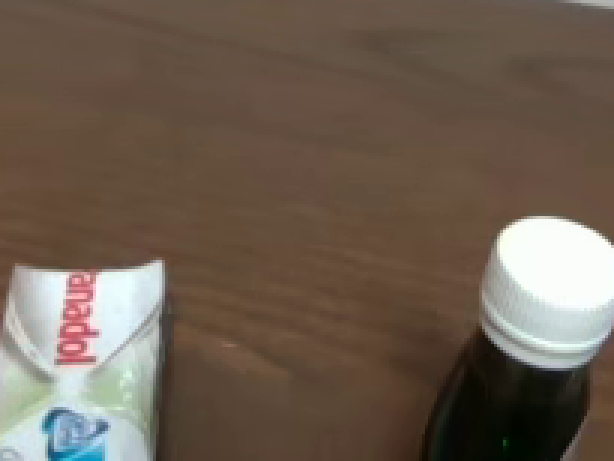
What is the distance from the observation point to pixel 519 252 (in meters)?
0.219

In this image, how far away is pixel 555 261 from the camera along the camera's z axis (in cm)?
21.9

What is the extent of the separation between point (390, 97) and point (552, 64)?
4.40 inches

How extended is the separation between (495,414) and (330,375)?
11.6 centimetres

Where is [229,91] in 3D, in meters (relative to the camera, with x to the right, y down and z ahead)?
(-0.039, -0.070, 0.483)

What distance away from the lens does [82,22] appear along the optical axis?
525 millimetres

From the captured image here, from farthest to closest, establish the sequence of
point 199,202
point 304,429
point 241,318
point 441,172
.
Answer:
point 441,172, point 199,202, point 241,318, point 304,429

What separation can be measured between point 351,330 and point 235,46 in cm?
21.8

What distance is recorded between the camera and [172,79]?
48.5 centimetres

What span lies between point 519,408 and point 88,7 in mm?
393

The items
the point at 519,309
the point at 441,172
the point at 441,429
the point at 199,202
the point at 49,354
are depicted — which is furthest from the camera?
the point at 441,172

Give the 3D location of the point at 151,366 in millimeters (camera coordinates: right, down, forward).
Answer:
(-46, 39, 292)

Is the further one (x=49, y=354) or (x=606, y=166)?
(x=606, y=166)

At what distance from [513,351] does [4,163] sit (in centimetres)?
26.9

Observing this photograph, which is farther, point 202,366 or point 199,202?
point 199,202

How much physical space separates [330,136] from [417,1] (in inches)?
6.84

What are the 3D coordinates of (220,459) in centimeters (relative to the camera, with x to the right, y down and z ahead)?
(-2.7, 6.9, 30.9)

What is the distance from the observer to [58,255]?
37.4cm

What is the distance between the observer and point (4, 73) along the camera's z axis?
47.3 centimetres

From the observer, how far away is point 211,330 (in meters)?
0.351

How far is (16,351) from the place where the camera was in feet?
0.954

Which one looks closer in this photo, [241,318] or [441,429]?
[441,429]

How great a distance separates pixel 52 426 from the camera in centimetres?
26.7
